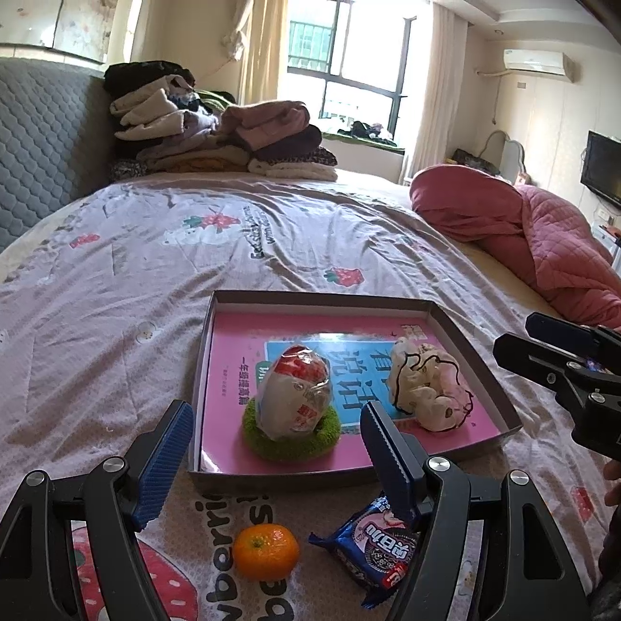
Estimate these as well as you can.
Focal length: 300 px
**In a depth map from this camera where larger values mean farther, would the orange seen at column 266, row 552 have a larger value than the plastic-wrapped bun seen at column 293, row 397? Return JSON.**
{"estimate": "no"}

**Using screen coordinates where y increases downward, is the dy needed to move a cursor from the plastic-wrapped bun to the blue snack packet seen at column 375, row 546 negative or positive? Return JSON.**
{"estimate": "positive"}

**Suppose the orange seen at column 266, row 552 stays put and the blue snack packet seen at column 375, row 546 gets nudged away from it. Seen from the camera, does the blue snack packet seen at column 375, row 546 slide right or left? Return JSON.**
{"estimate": "right"}

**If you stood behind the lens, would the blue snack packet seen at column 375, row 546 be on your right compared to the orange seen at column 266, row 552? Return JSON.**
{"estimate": "yes"}

